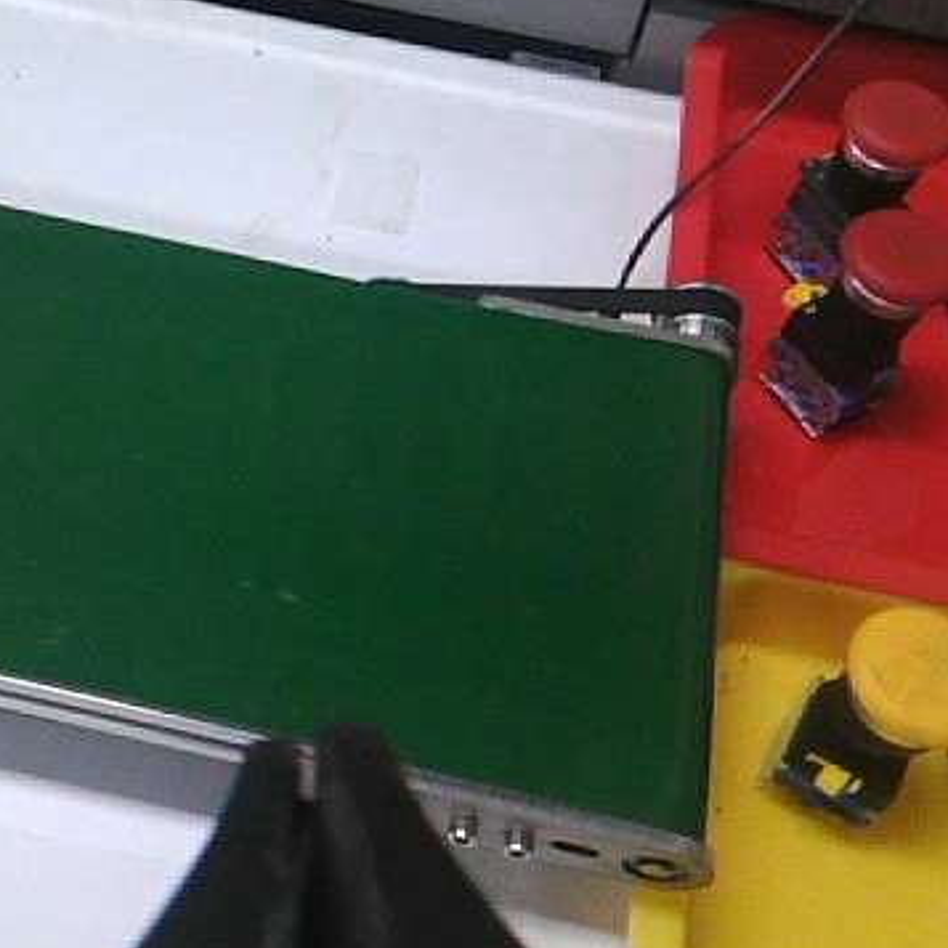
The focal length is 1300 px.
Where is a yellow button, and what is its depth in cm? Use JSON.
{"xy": [925, 681], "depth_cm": 32.7}
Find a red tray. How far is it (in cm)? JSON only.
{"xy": [859, 508], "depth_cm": 44.3}
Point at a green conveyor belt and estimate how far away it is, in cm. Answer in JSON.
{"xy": [274, 497], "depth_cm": 35.6}
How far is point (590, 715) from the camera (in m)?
0.327
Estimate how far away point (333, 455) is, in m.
0.364
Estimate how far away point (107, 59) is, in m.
0.543
